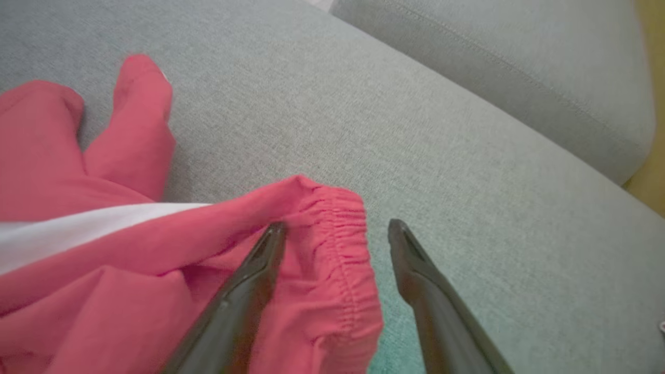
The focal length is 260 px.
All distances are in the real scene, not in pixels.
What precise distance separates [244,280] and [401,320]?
0.087 m

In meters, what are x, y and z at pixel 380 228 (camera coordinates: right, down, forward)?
(0.027, 0.012, 0.145)

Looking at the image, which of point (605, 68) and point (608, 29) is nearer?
point (605, 68)

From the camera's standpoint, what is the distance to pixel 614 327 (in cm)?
14.7

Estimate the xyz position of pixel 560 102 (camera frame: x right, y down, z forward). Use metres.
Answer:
(0.316, -0.147, 0.344)

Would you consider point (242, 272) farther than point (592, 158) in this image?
No

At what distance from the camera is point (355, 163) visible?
0.165 m

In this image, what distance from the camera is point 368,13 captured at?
0.389m

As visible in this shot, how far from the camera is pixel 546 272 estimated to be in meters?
0.155

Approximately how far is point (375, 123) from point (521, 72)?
0.309 meters

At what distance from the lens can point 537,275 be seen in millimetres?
152

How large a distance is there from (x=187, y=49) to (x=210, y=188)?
12.9 cm

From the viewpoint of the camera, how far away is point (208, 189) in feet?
0.466

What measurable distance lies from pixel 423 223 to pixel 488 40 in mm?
357

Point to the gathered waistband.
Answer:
(343, 228)

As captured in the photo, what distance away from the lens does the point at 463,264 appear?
146mm

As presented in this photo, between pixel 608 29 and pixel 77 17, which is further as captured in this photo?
pixel 608 29

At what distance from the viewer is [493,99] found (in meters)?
0.374
